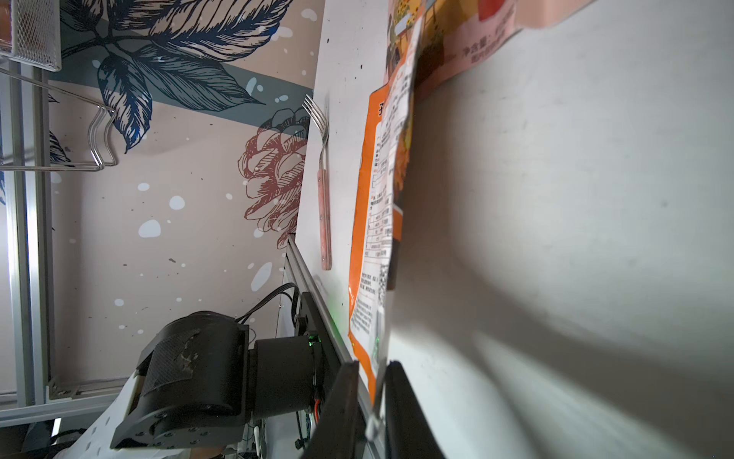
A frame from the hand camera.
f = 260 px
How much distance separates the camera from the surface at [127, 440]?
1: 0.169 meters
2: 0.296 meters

1

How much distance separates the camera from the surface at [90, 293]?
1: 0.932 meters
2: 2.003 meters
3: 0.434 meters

3

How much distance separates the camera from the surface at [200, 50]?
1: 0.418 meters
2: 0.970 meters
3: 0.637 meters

1

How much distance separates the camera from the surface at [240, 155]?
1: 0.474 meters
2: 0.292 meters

1

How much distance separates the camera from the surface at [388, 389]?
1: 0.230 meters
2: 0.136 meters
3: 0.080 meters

3

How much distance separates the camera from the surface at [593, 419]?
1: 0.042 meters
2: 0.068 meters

2

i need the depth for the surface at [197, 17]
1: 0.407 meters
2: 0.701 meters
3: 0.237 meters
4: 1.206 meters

1

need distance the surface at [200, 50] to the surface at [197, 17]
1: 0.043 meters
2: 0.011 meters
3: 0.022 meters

1

